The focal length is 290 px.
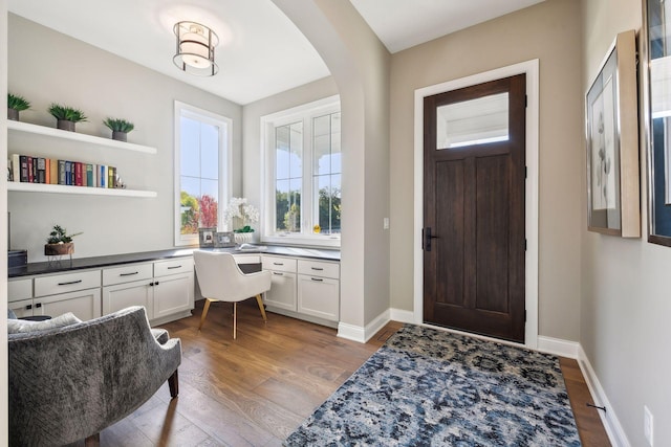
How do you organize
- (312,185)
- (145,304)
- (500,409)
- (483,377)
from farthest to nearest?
(312,185), (145,304), (483,377), (500,409)

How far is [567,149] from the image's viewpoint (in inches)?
92.3

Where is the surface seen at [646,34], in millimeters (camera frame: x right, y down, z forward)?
(1196, -730, 1112)

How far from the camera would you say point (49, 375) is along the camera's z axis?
113cm

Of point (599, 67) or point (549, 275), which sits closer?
point (599, 67)

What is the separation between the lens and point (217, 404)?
1800mm

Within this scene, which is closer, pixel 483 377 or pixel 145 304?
pixel 483 377

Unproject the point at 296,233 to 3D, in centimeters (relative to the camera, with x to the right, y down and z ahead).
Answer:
(-56, 15, 409)

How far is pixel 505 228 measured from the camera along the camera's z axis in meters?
2.60

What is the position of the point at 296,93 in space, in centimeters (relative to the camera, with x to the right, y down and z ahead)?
(-54, -180, 400)

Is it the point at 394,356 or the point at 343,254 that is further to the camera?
the point at 343,254

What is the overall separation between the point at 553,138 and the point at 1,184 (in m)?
3.25

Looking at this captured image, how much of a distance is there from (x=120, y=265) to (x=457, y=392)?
305 centimetres

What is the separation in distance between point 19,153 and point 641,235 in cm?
436

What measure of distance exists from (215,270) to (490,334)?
104 inches

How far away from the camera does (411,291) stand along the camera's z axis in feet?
10.2

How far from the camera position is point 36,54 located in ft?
8.68

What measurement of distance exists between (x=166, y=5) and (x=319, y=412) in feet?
10.8

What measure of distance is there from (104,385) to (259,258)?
2.27 m

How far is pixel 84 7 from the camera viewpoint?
2.46 meters

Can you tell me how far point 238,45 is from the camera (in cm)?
299

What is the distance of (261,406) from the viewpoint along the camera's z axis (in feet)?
5.84

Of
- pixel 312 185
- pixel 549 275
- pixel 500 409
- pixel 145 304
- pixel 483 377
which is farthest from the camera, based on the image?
pixel 312 185
